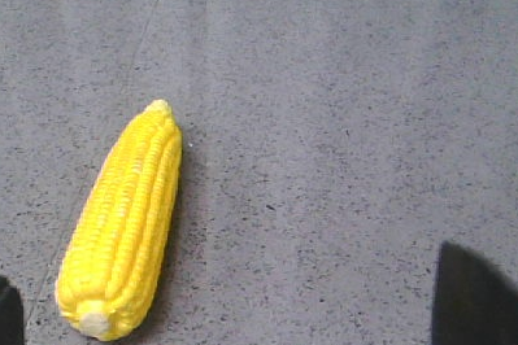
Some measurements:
- can see the corn: yes
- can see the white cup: no
